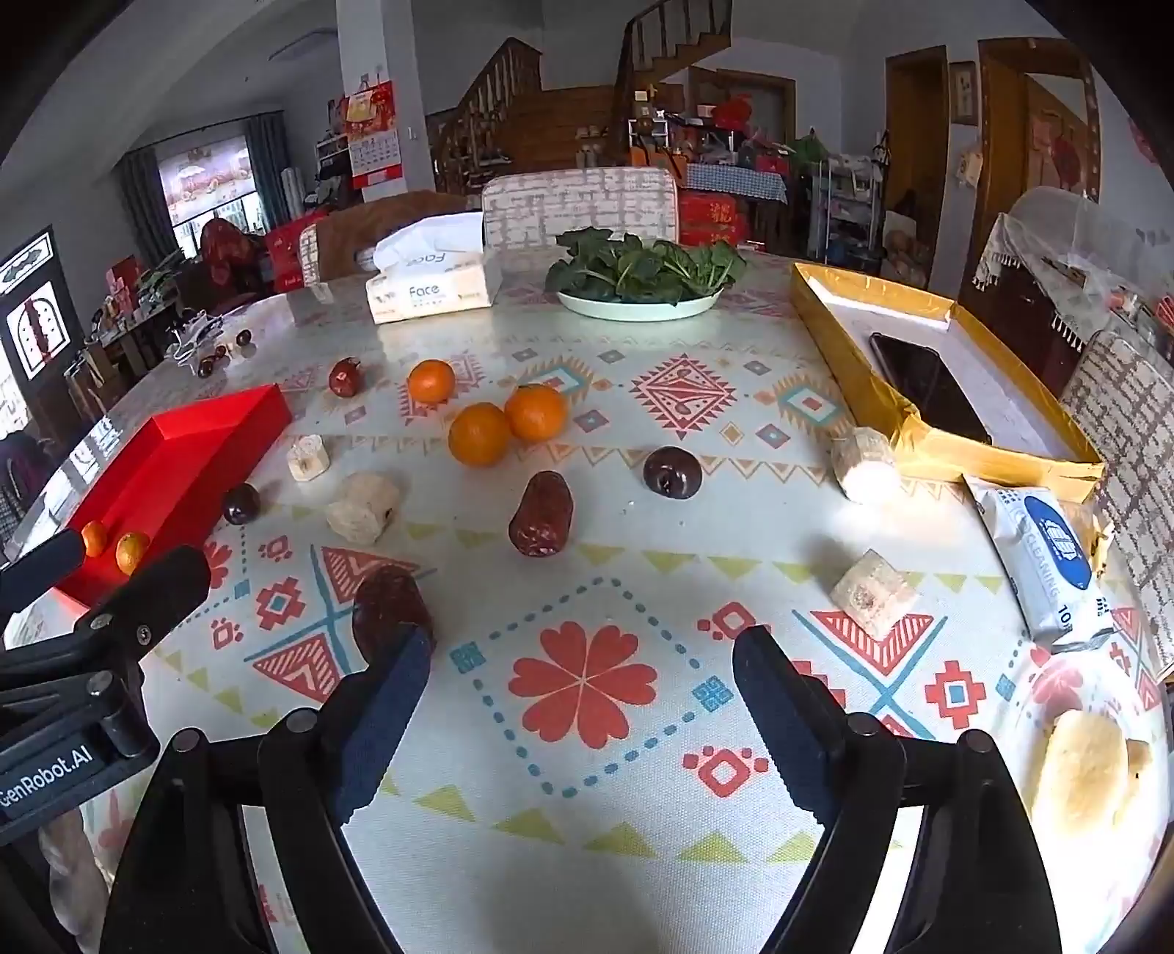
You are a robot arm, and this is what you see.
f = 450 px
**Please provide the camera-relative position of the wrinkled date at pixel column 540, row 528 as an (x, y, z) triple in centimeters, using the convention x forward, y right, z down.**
(19.2, -1.7, 0.9)

